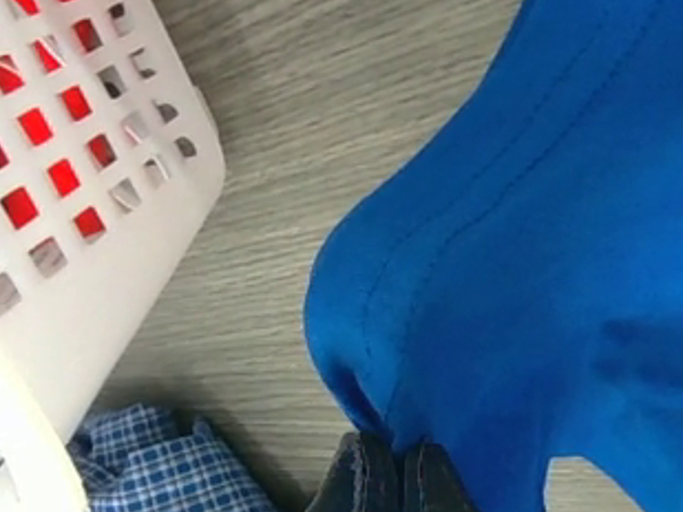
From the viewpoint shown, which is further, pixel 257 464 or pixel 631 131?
pixel 257 464

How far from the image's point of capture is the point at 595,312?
0.610 feet

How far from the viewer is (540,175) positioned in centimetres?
18.2

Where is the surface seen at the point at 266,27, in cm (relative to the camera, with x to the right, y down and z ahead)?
(-1.7, -5.3, 21.1)

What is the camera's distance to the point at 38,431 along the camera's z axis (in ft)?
0.47

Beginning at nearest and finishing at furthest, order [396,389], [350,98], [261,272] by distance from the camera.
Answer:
[396,389]
[350,98]
[261,272]

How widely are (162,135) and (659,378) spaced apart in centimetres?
12.6

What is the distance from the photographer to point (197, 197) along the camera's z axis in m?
0.22

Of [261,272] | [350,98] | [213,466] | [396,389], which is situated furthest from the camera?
[213,466]

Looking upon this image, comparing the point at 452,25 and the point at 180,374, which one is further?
the point at 180,374

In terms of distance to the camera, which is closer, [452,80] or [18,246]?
[18,246]

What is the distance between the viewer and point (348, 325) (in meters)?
0.18

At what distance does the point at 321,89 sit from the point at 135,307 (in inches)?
2.65

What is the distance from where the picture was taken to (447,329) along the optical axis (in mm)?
173

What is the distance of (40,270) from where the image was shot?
0.554 ft

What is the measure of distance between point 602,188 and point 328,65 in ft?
0.23

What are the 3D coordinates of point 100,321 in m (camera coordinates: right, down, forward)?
(-0.048, 0.013, 0.177)

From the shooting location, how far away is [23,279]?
0.525 feet

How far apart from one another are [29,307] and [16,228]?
0.01 meters

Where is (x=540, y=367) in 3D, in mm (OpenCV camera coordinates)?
(43, 24, 184)

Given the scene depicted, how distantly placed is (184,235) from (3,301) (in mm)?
59

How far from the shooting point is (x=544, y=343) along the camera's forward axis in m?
0.18

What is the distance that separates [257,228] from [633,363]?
0.11 metres
